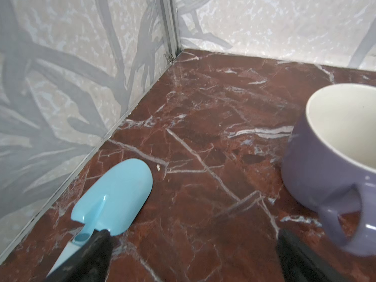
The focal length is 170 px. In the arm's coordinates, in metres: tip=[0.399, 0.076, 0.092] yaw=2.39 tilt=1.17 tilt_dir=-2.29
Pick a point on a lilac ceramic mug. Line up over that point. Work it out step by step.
Lilac ceramic mug: at (301, 172)
Going straight down, the gripper lands at: (200, 263)
Error right in the picture ≈ 0.095 m
Error up in the picture ≈ 0.056 m
Picture right, in the arm's axes = (cos(yaw), sin(yaw)) = (cos(2.39), sin(2.39)) = (-0.731, 0.683)
Picture up, in the arm's axes = (-sin(yaw), cos(yaw)) = (-0.683, -0.731)
Move = error right * picture right + error up * picture up = 0.095 * (-0.731, 0.683) + 0.056 * (-0.683, -0.731) = (-0.108, 0.024) m
Goal = tip + move = (0.399, 0.076) + (-0.108, 0.024) = (0.291, 0.100) m
Distance to move = sqrt((-0.108)^2 + 0.024^2) = 0.111 m
Lined up already (within 0.02 m)? 0.111 >= 0.02, so no
